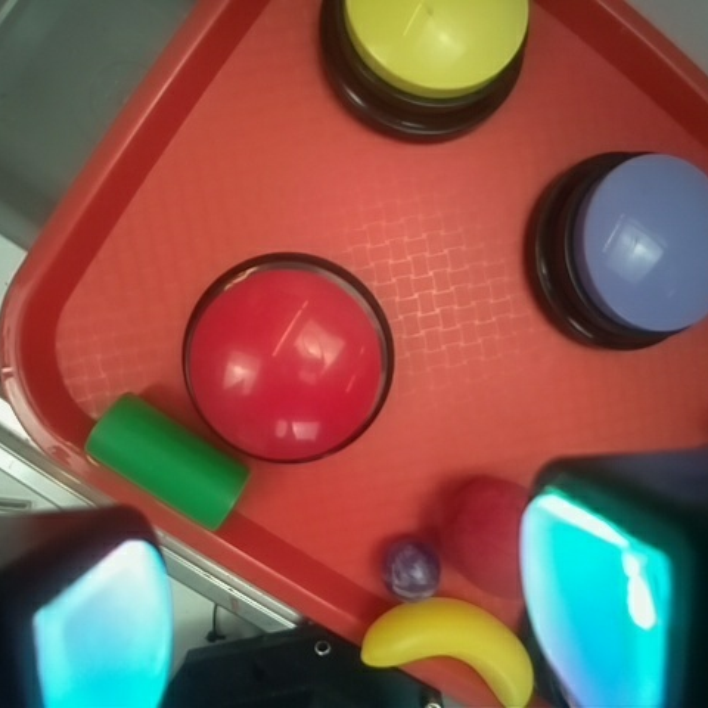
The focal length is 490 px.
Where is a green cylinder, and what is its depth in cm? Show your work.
Location: (136, 441)
Endpoints: (101, 418), (233, 504)
Size in pixels = √((233 - 101)² + (504 - 418)²) = 158 px
True size ≈ 5.9 cm
Depth = focal length · true size / size in pixels = 490 · 5.9 / 158 = 18.3 cm
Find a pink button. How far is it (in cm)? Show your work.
Location: (288, 342)
Endpoints: (288, 254), (288, 460)
Size in pixels = 460 - 254 = 206 px
True size ≈ 7.6 cm
Depth = focal length · true size / size in pixels = 490 · 7.6 / 206 = 18.1 cm
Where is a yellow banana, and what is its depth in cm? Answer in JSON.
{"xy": [438, 626], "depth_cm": 19.7}
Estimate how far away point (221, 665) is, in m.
0.202
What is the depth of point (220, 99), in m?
0.196
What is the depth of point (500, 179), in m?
0.207
